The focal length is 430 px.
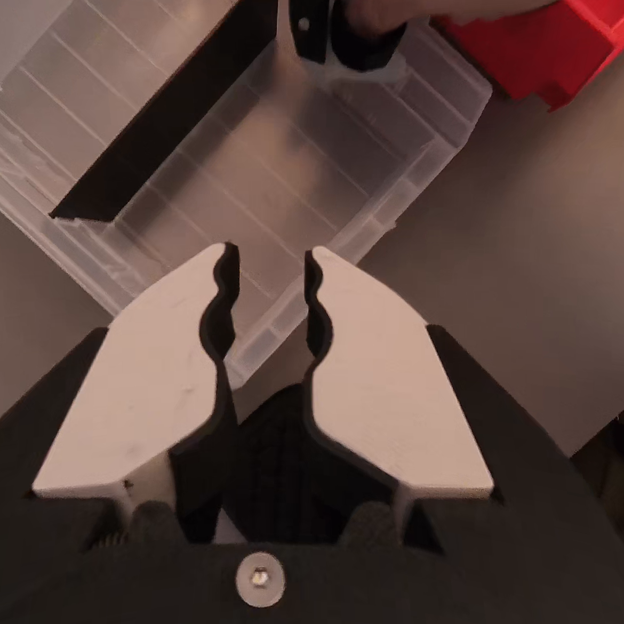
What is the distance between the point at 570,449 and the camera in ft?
1.151

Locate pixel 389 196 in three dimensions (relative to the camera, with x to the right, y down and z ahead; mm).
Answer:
(45, -71, 258)

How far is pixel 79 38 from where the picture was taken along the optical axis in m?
0.286

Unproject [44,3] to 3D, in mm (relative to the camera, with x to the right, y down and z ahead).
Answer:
(-185, -214, 264)

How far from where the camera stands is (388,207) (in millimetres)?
257

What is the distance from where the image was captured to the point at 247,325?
31.6 centimetres

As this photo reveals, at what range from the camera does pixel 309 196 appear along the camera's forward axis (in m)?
0.313

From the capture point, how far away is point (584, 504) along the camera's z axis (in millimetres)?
67

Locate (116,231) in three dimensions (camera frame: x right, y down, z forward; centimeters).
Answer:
(-14.4, -6.1, 29.9)

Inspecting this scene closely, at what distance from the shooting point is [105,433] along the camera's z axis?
0.070 m

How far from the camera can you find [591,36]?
22.2 centimetres

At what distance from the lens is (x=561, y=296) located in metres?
0.337
